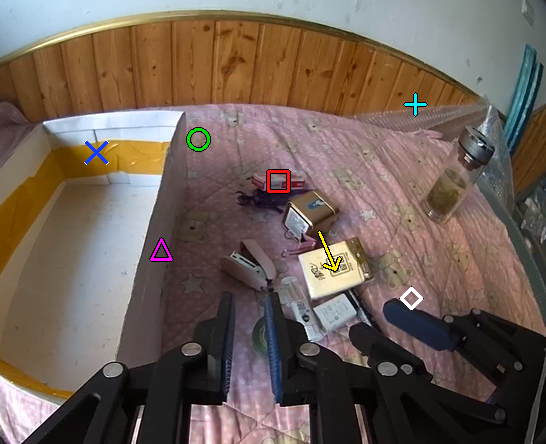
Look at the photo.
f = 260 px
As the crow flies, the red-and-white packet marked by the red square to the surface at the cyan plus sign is 568mm.
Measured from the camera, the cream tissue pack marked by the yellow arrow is 273mm away.
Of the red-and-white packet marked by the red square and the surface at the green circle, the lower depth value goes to the red-and-white packet marked by the red square.
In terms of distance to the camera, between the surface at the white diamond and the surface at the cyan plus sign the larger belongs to the surface at the cyan plus sign.
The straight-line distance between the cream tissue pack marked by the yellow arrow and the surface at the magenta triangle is 181mm.
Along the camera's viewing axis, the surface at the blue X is 287mm out.
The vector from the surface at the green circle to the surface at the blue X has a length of 199mm.
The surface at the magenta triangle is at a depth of 196mm.
